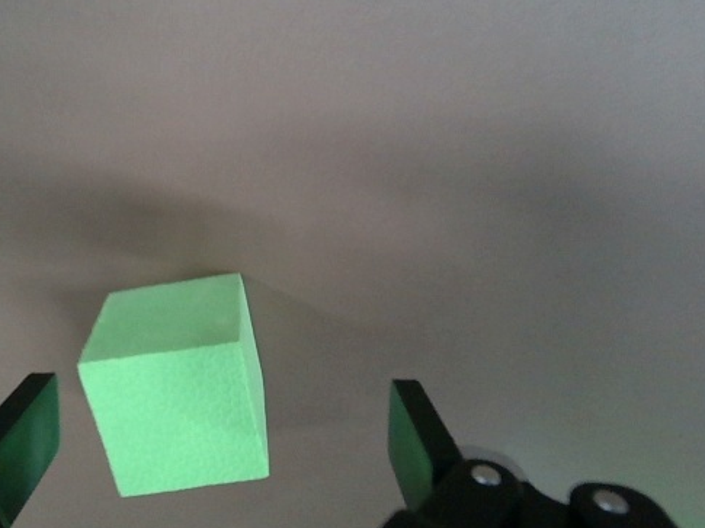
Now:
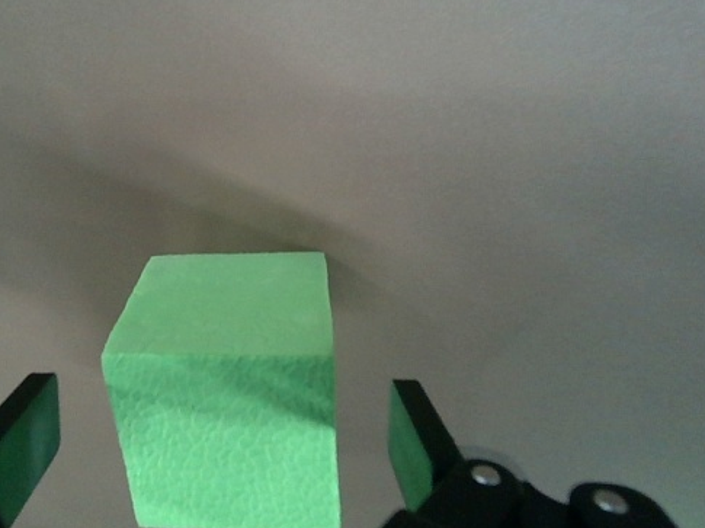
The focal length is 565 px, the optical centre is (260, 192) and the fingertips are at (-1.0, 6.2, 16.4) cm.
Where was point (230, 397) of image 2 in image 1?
[174, 384]
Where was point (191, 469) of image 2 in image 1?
[154, 442]
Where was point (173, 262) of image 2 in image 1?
[126, 296]
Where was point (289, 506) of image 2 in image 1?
[229, 460]
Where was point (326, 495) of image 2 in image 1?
[254, 446]
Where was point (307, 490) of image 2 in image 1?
[240, 445]
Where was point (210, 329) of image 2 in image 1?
[155, 337]
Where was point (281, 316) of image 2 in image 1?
[206, 321]
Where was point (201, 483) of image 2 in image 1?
[163, 453]
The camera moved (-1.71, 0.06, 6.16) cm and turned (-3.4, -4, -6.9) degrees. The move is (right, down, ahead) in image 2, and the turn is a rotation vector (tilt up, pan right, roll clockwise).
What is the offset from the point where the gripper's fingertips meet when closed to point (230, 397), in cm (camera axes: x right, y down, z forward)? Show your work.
Same point in image 1: (174, 384)
Lens distortion: small
Corrected for the turn = (174, 384) rotated by (3.4, 4, 6.9) degrees = (195, 337)
Disparity in y = 337 − 397 = -60 px
Pixels from centre = 337 − 192 = 145 px
Depth = (focal length × move down − pixels from centre × move ahead) ÷ disparity = (565 × 0.06 − 145 × 6.16) ÷ (-60) = (33.9 − 893.2) ÷ (-60) = -859.3 ÷ (-60) = 14.3 cm
Right of the camera = (x − centre x) × depth ÷ focal length = (230 − 260) × 14.3 ÷ 565 = -0.8 cm
Down from the camera = (y − centre y) × depth ÷ focal length = (397 − 192) × 14.3 ÷ 565 = 5.2 cm
From the fingertips = (right, down, depth) − fingertips = (-0.8, 5.2, 14.3) − (-1.0, 6.2, 16.4) = (0.2, -1.0, -2.1) cm
Between the fingers? maybe
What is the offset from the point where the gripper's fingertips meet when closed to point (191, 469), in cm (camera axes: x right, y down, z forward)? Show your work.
Same point in image 1: (154, 442)
Lens distortion: small
Corrected for the turn = (154, 442) rotated by (3.4, 4, 6.9) degrees = (170, 389)
Disparity in y = 389 − 469 = -80 px
Pixels from centre = 389 − 192 = 197 px
Depth = (focal length × move down − pixels from centre × move ahead) ÷ disparity = (565 × 0.06 − 197 × 6.16) ÷ (-80) = (33.9 − 1213.52) ÷ (-80) = -1179.62 ÷ (-80) = 14.7 cm
Right of the camera = (x − centre x) × depth ÷ focal length = (191 − 260) × 14.7 ÷ 565 = -1.8 cm
Down from the camera = (y − centre y) × depth ÷ focal length = (469 − 192) × 14.7 ÷ 565 = 7.2 cm
From the fingertips = (right, down, depth) − fingertips = (-1.8, 7.2, 14.7) − (-1.0, 6.2, 16.4) = (-0.8, 1.0, -1.7) cm
Between the fingers? yes
